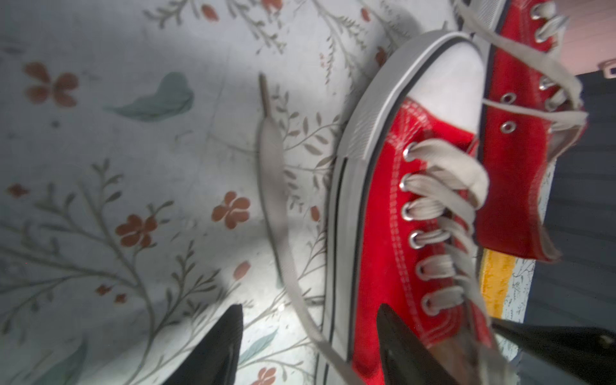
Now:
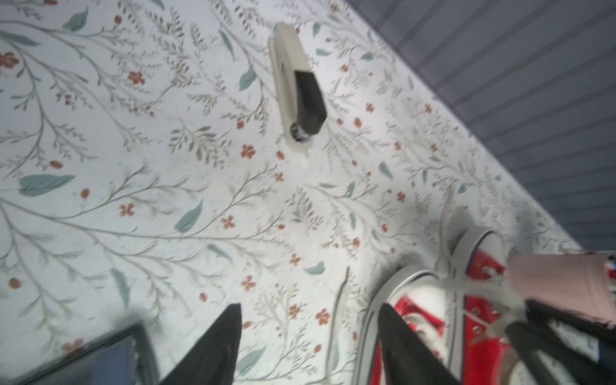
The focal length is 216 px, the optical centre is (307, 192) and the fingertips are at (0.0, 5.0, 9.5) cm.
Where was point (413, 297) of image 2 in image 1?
[426, 103]
